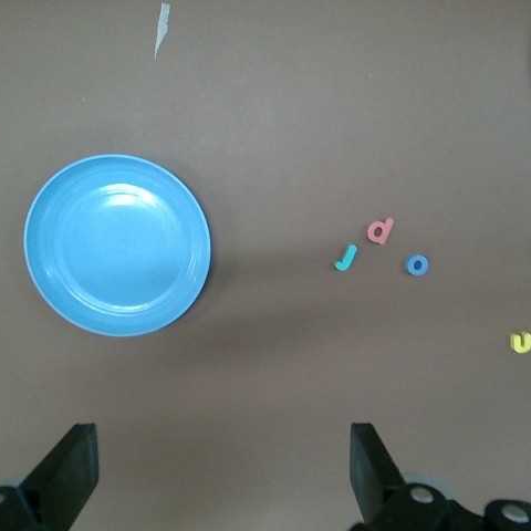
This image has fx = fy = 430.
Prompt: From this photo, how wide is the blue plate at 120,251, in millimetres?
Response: 196 millimetres.

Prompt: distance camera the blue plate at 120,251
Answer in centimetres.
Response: 47.9 centimetres.

